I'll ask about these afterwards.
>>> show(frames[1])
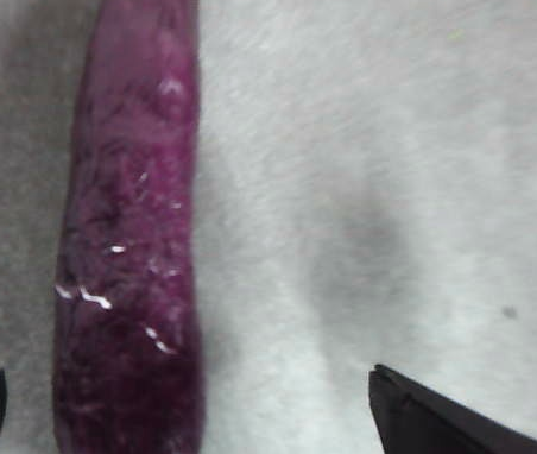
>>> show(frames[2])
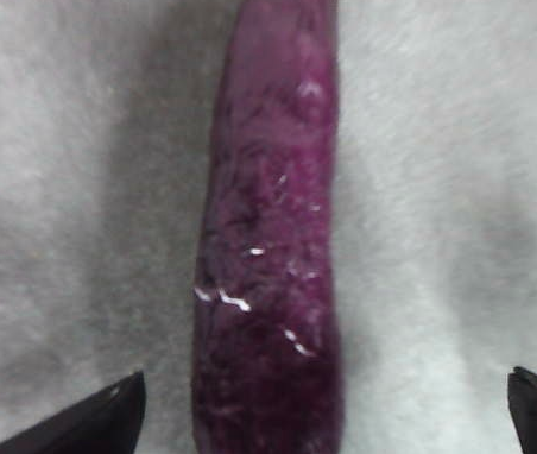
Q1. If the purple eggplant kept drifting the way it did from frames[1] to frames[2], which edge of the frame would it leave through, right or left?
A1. right

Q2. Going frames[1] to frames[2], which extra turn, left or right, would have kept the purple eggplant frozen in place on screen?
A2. right

